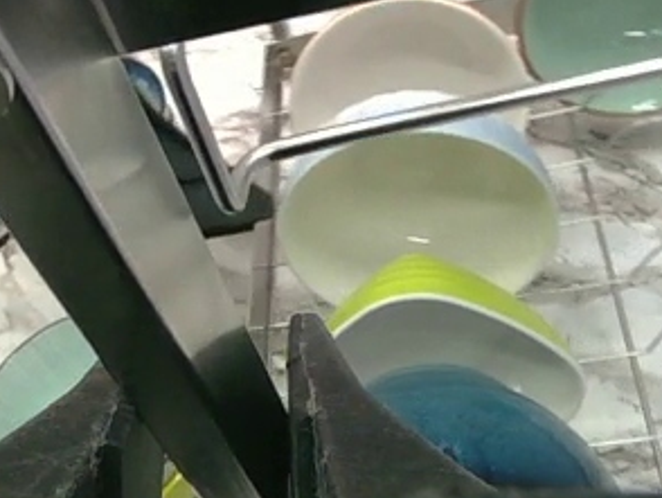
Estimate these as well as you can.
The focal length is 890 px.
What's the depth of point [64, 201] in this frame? Approx. 0.078 m
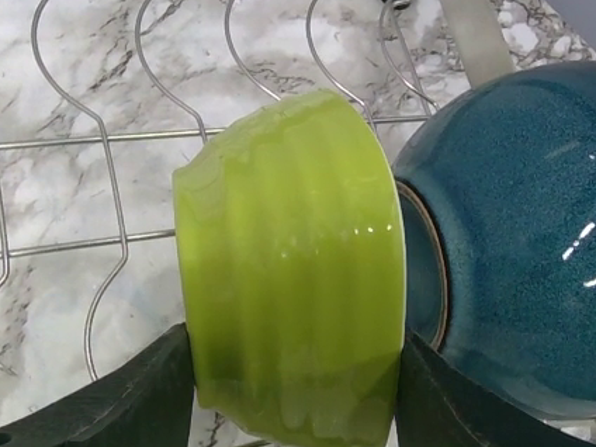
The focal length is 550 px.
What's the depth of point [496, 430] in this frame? Approx. 0.076 m
